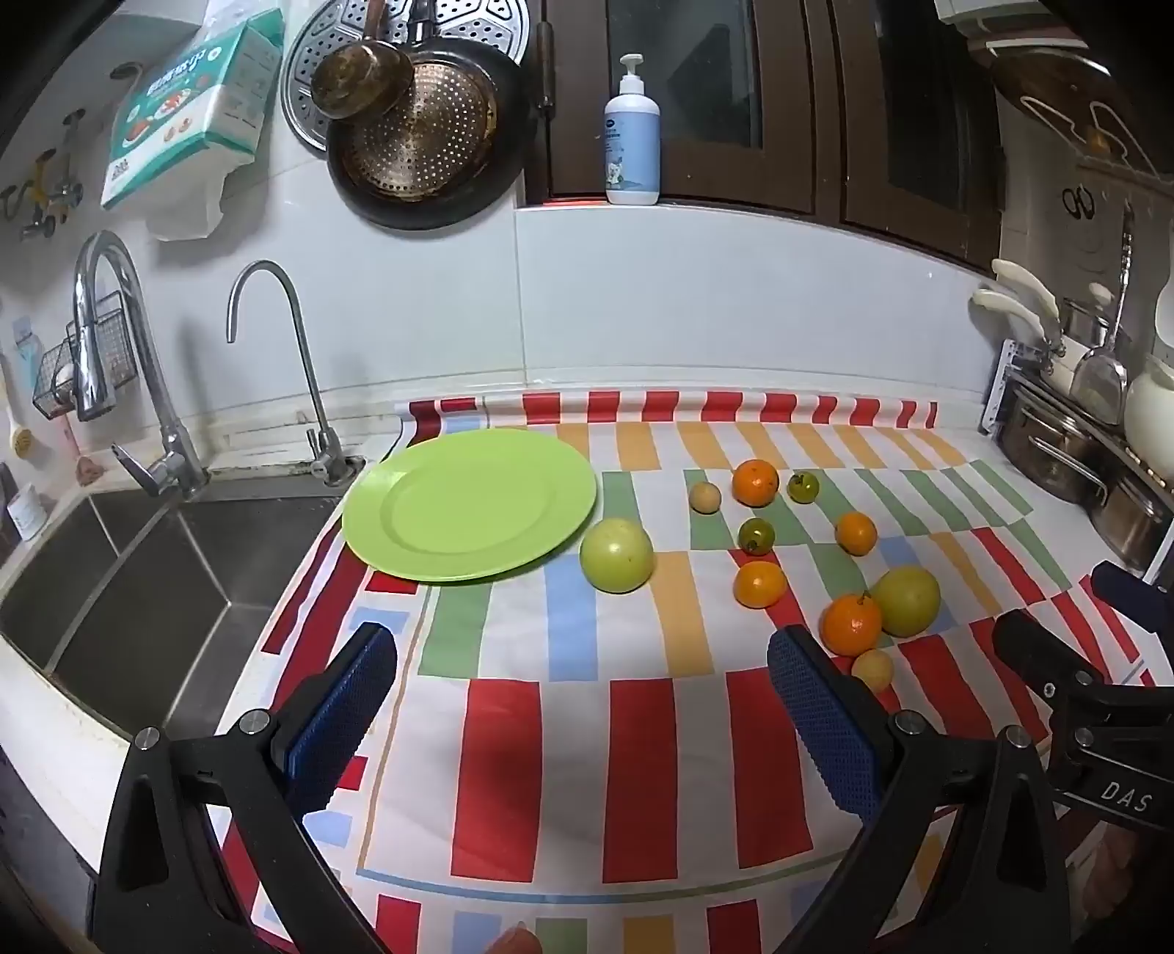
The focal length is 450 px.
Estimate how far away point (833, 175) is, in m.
0.41
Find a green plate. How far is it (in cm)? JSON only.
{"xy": [470, 507], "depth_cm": 38.0}
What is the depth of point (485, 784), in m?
0.19
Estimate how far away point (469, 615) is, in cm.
28.3
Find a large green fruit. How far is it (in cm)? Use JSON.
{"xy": [617, 556], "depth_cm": 28.4}
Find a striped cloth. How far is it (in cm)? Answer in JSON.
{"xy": [588, 742], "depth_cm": 21.0}
